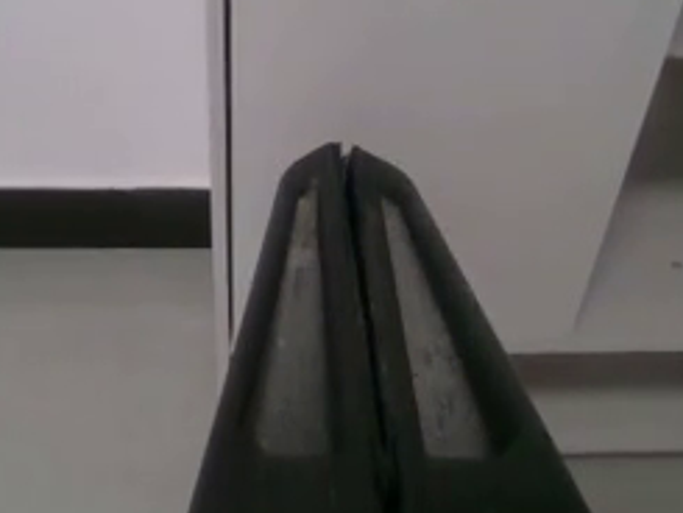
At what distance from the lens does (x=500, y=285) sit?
476 mm

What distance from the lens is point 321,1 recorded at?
1.164 ft

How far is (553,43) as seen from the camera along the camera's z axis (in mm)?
382

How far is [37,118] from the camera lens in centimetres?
59.4

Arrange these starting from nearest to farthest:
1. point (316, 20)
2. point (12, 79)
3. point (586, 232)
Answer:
point (316, 20), point (586, 232), point (12, 79)

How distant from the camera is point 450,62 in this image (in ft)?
1.252

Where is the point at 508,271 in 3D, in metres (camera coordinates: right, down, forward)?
(0.083, 0.007, 0.469)

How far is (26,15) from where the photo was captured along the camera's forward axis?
0.548m

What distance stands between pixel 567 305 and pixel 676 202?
0.156 m

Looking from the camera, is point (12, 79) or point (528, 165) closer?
point (528, 165)

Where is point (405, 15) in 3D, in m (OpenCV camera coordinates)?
(0.025, -0.097, 0.364)

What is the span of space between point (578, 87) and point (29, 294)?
1.337 ft

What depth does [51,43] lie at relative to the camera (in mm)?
562

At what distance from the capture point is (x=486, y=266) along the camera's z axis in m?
0.464

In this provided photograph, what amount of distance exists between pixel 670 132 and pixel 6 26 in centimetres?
45.1

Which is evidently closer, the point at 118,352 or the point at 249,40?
the point at 249,40

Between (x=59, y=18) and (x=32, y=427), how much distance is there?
0.849 feet

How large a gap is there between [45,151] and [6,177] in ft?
0.117

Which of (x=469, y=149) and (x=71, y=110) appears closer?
(x=469, y=149)

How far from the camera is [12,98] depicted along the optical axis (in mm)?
583

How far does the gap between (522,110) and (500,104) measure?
0.037ft

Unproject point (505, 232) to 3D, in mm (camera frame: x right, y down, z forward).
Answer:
(79, -12, 451)

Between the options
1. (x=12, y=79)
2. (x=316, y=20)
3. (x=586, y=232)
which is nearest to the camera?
(x=316, y=20)
